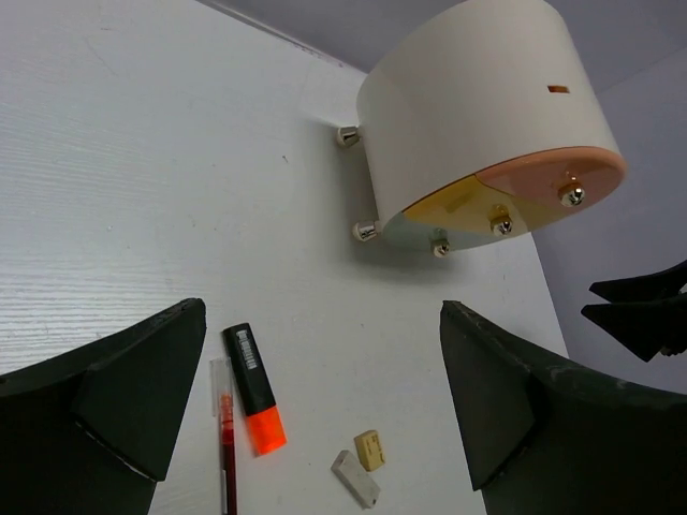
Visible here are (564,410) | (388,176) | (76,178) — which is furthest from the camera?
(388,176)

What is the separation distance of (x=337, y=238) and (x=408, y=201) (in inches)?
4.11

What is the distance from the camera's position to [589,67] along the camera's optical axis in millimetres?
721

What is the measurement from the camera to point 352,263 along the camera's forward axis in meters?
0.480

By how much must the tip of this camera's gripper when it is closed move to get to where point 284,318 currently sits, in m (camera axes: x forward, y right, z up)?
(0.249, -0.042, -0.036)

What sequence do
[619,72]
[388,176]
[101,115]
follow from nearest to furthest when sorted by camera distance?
[101,115]
[388,176]
[619,72]

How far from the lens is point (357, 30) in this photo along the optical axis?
562 mm

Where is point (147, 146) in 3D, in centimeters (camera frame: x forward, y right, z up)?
(36.2, -16.2, 10.0)

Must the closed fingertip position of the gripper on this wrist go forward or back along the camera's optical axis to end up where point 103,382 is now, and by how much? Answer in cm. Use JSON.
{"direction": "back", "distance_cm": 6.4}

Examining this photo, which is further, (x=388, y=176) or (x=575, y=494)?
(x=388, y=176)

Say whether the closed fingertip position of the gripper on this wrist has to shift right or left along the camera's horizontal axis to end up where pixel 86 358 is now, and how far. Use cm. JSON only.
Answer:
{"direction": "left", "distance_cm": 4.8}

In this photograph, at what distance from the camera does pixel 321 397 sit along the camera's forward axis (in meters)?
0.398

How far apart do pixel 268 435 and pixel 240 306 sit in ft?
0.361

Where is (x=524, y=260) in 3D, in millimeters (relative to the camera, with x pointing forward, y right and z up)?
(775, 349, 3)

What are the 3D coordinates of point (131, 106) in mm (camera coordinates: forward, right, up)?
(363, -177, 135)

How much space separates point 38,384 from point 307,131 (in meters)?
0.461

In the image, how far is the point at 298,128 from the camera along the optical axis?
49.1 centimetres

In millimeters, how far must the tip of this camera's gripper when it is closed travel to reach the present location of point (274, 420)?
227

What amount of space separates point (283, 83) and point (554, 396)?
1.631 feet

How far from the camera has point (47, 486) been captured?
7.2 cm

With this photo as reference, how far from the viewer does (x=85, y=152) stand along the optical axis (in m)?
0.326

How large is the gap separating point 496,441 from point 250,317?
301mm

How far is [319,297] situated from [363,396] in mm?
111

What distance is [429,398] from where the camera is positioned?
1.620 ft

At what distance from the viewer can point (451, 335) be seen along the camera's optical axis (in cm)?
13.4

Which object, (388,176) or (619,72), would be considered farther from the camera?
(619,72)
